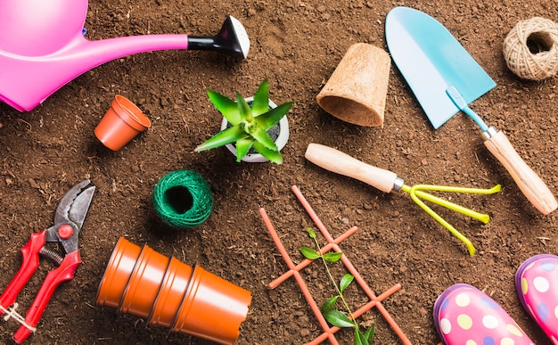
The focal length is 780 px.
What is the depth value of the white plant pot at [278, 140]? 93.5 centimeters
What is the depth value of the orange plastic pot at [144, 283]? 84.0 centimeters
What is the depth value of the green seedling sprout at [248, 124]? 84.8 centimeters
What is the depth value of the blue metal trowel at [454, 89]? 95.9 centimeters
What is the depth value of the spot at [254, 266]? 94.1 centimeters
